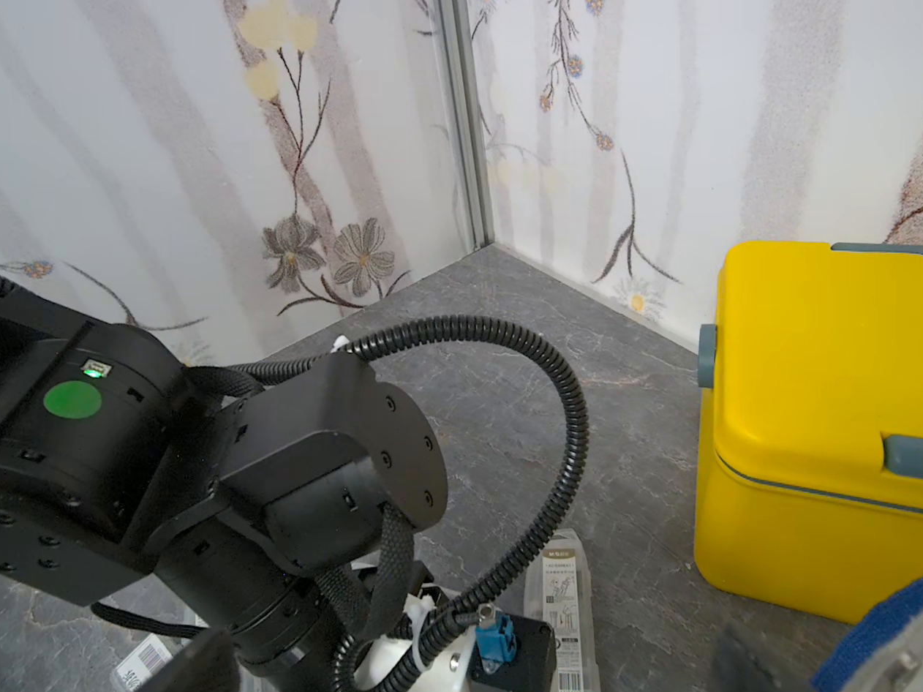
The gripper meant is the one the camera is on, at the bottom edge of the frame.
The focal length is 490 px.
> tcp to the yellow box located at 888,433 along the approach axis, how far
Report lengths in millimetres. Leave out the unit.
160
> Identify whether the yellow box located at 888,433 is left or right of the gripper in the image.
right
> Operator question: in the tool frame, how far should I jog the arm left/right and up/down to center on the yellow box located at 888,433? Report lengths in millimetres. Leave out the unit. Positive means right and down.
[223, 52]
